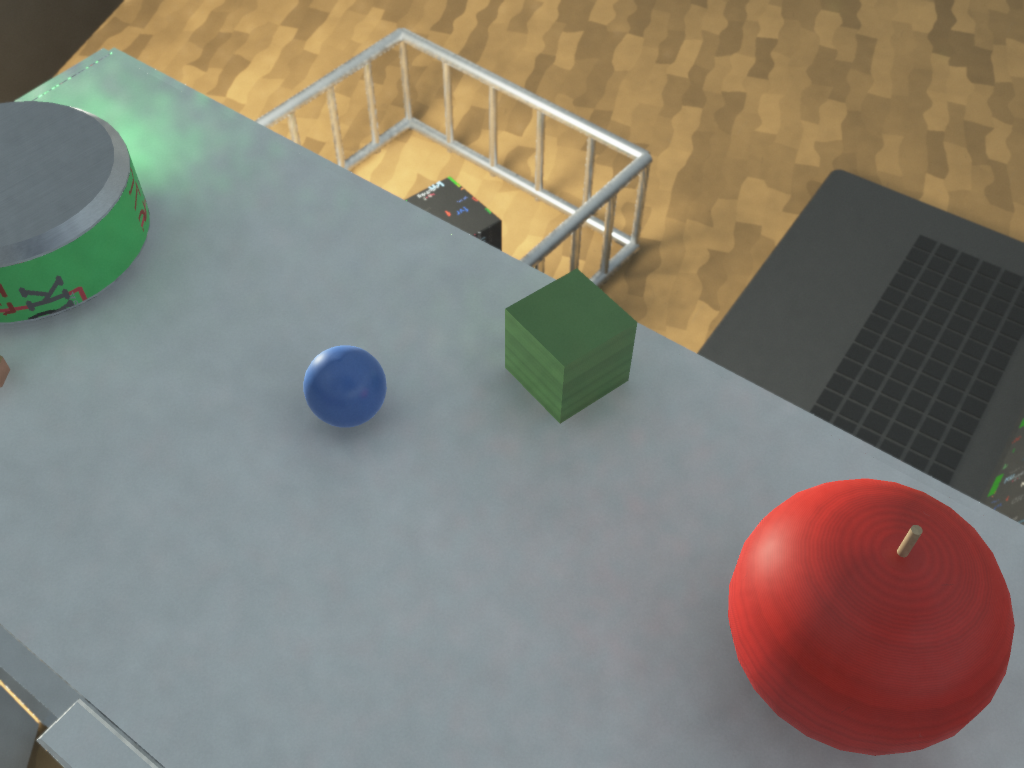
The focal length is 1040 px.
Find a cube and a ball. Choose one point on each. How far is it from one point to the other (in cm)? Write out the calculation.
Cube: at (568, 344), depth ~ 31.6 cm
Ball: at (345, 386), depth ~ 31.3 cm
Difference across the image ~ 6.9 cm
Depth difference = 31.6 - 31.3 = 0.3 cm
Straight-line distance = sqrt(difference across the image**2 + depth difference**2) = sqrt(6.9**2 + 0.3**2) = 6.9 cm
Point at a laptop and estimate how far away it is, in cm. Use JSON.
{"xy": [894, 334], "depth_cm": 84.7}
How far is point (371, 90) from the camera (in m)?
0.945
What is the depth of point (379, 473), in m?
0.321
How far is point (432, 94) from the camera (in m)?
1.059
